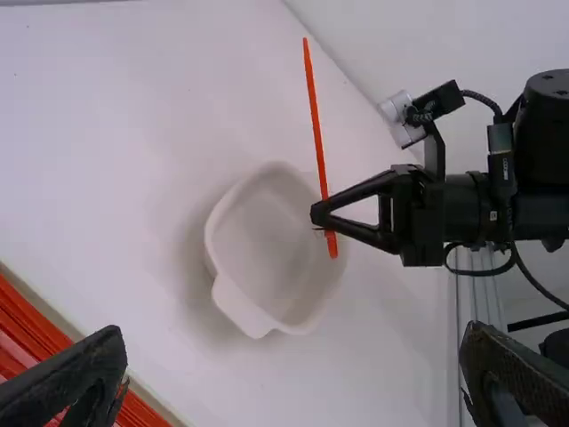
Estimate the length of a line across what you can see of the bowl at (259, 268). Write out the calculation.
Real size ≈ 15.5 cm
Opposite edges: (236, 184), (305, 333)
Size in the image = sqrt((305 - 236)^2 + (333 - 184)^2) = 164 px
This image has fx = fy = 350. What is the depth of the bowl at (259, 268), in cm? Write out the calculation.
Depth = focal length * real size / size in the image = 350 * 15.5 / 164 = 33.1 cm
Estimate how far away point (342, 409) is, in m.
0.343
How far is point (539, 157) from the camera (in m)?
0.236
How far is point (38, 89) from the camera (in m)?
0.298
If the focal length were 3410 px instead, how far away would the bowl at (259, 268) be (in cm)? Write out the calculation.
Depth = focal length * real size / size in the image = 3410 * 15.5 / 164 = 322.3 cm
